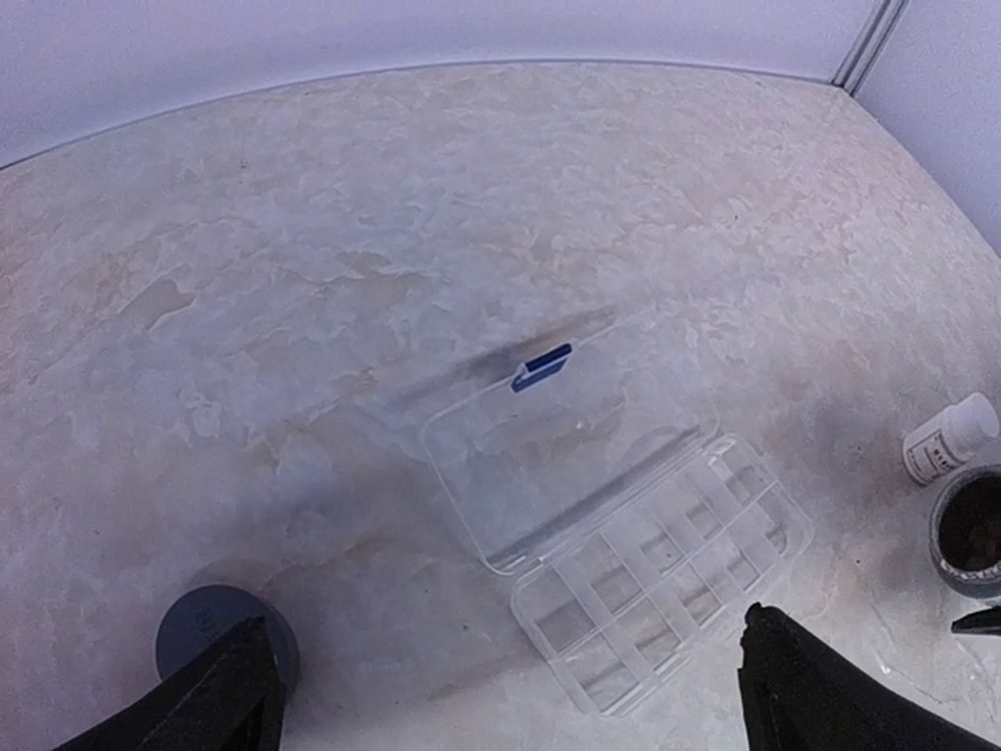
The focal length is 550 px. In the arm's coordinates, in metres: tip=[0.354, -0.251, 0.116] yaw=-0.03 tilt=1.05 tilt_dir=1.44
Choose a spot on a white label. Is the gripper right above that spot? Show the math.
White label: pixel (929, 457)
Spot straight below the gripper: (458, 674)
Gap right in the image ≈ 0.260 m
Gap up in the image ≈ 0.084 m
Image right, in the arm's axes = (cos(yaw), sin(yaw)) = (cos(-0.03), sin(-0.03)) = (1.000, -0.030)
Image up, in the arm's axes = (-sin(yaw), cos(yaw)) = (0.030, 1.000)
Move = gap right × image right + gap up × image up = 0.260 × (1.000, -0.030) + 0.084 × (0.030, 1.000) = (0.263, 0.076) m
Target = tip + move = (0.354, -0.251) + (0.263, 0.076) = (0.617, -0.175) m
Distance to move = √(0.263² + 0.076²) = 0.274 m
Lined up (within 0.02 m)? 0.274 ≥ 0.02, so no
